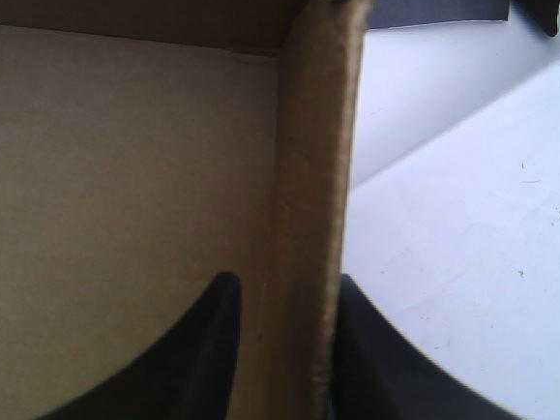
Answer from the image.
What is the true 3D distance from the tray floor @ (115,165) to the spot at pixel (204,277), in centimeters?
5.3
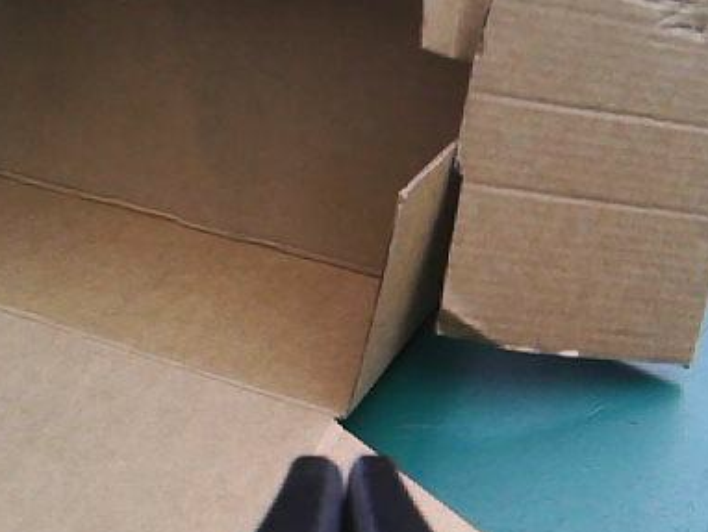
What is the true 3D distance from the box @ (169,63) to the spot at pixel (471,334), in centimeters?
18.9
